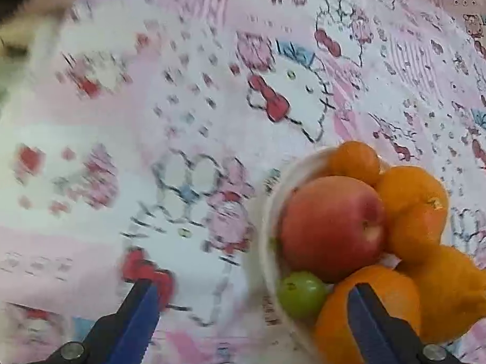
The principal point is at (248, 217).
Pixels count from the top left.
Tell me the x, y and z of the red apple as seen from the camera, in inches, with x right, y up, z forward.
(2.1, -0.6, 8.4)
